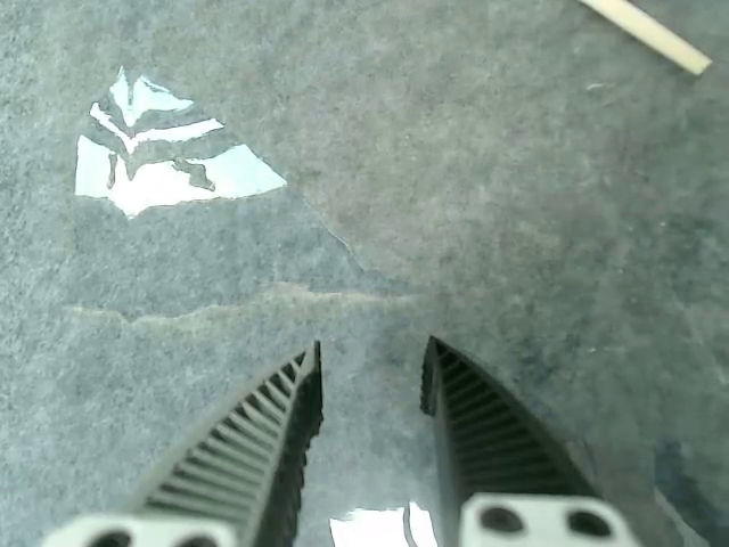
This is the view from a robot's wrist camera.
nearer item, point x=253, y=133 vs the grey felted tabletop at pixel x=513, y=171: the grey felted tabletop at pixel x=513, y=171
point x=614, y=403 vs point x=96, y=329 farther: point x=96, y=329
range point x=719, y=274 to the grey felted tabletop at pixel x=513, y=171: 56 mm
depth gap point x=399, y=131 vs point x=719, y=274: 29 mm
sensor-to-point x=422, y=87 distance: 154 mm
